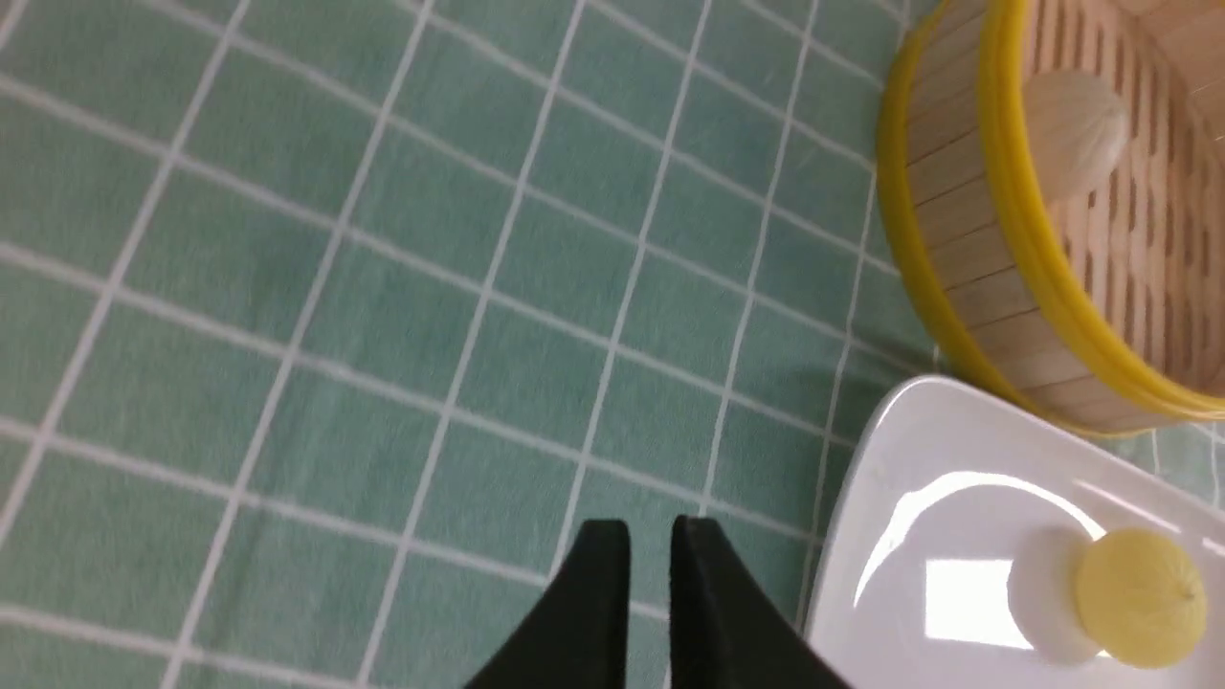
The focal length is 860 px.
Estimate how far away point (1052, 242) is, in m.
0.315
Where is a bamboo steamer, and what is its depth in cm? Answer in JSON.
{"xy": [1005, 190], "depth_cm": 32.1}
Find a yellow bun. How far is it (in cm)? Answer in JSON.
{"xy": [1140, 598], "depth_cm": 34.0}
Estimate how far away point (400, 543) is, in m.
0.252
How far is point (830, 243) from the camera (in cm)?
35.7
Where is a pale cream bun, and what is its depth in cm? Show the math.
Position in the image: (1071, 133)
Edges: (1071, 69), (1086, 193)
Apparent span = √((1086 − 1071)² + (193 − 69)²) = 125 px
Physical span ≈ 5.1 cm
Depth = focal length × physical span / apparent span = 860 × 5.1 / 125 = 35.1 cm
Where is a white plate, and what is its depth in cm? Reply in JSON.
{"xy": [910, 575], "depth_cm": 32.5}
